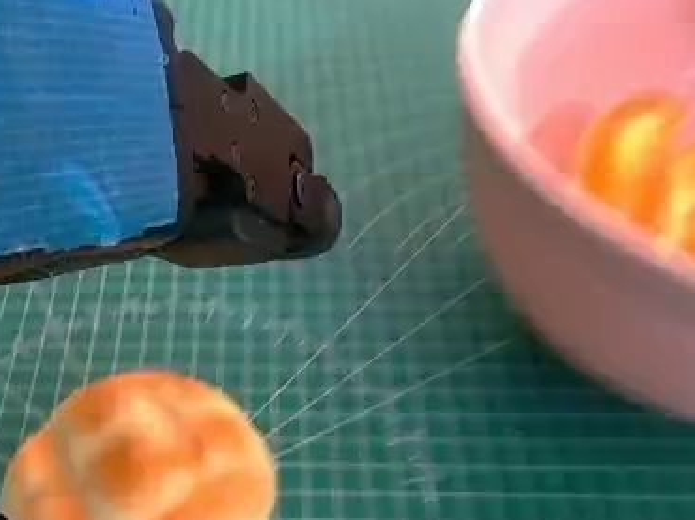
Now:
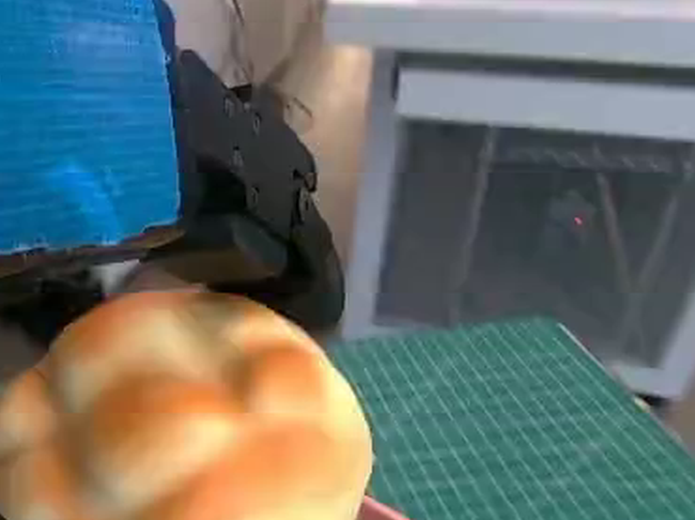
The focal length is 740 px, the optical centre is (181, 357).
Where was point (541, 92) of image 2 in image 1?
out of view
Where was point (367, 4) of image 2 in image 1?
out of view
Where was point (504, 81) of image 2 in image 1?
out of view
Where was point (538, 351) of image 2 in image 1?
out of view
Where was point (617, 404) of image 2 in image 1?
out of view
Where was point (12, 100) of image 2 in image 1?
on the gripper
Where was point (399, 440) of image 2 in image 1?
out of view
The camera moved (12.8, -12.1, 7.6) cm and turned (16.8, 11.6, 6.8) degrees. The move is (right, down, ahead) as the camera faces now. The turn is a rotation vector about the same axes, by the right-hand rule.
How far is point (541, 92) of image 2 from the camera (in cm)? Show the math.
Match in image 1: out of view, so can't triangulate
Estimated depth ≈ 90.5 cm
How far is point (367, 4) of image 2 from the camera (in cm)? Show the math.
Match in image 1: out of view, so can't triangulate
Estimated depth ≈ 87.5 cm
